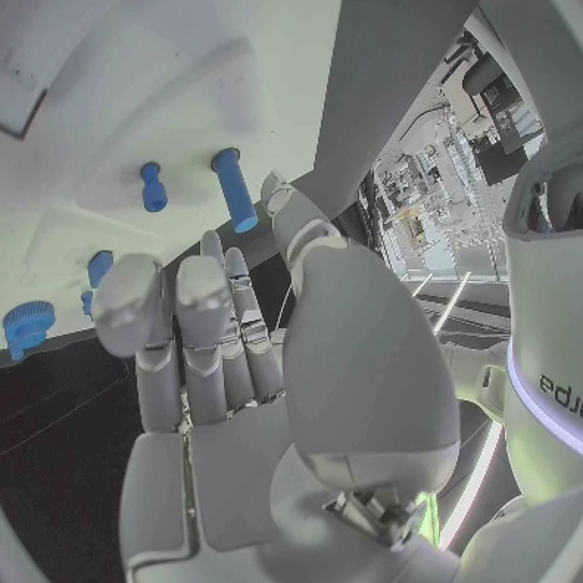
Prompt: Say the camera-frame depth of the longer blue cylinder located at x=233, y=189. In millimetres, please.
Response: Depth: 111 millimetres.

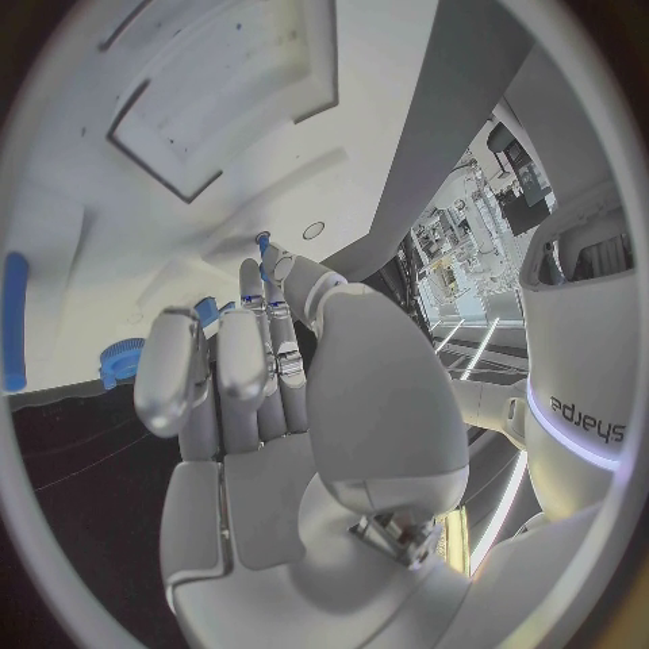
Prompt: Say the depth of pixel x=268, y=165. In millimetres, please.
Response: Depth: 78 millimetres.

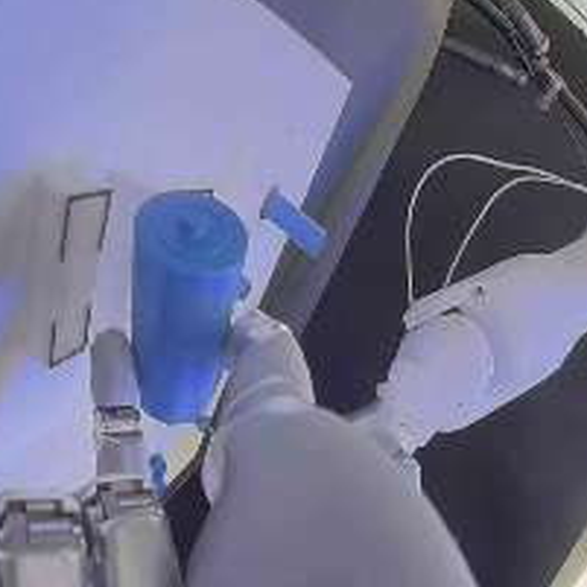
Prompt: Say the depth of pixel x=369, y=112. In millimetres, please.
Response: Depth: 445 millimetres.

